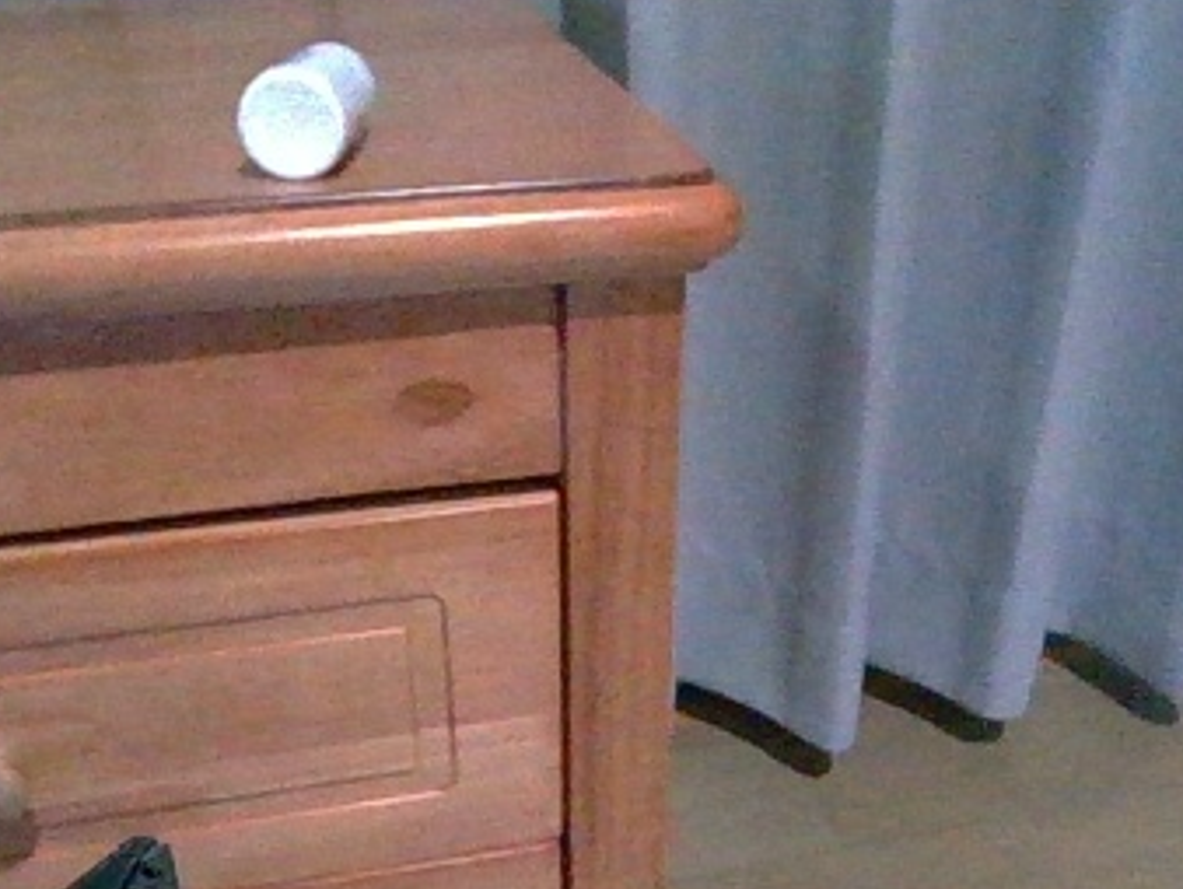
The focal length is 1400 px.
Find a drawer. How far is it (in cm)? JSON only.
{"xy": [33, 740], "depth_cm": 44.8}
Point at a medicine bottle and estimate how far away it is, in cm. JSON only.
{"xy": [306, 113], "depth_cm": 39.0}
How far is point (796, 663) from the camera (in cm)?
93.5
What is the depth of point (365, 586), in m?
0.449
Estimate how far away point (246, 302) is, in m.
0.384
